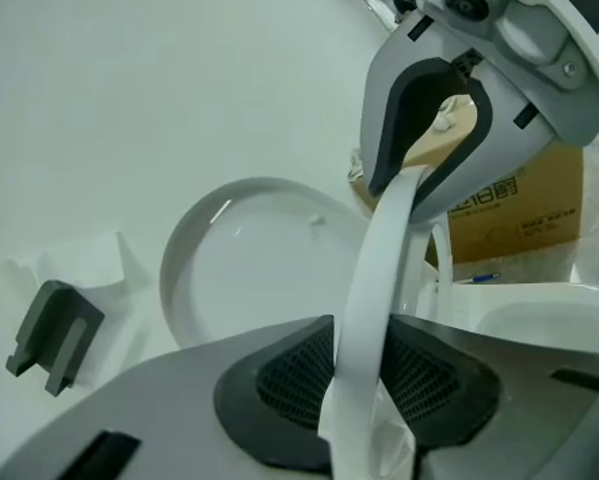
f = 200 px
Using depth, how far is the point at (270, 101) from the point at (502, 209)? That's roughly 35.7 inches.
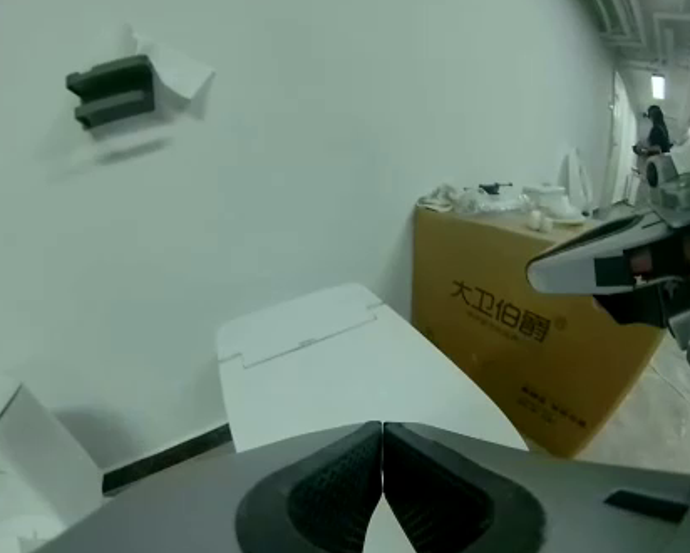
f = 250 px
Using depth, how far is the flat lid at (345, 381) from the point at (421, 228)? That's roughly 24.9 inches.
